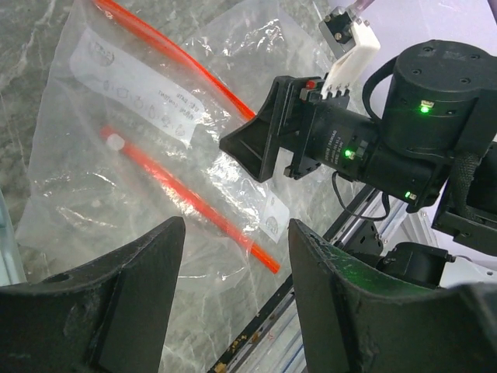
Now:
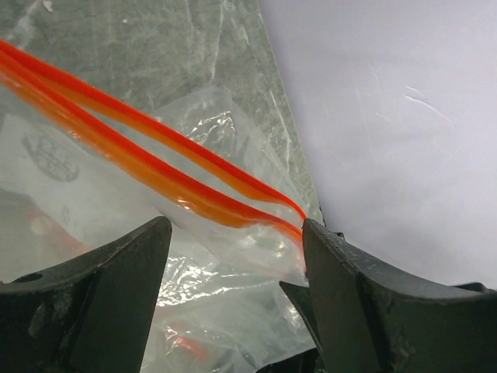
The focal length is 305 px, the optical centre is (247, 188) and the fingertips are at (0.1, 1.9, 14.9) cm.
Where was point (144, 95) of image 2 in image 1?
[187, 16]
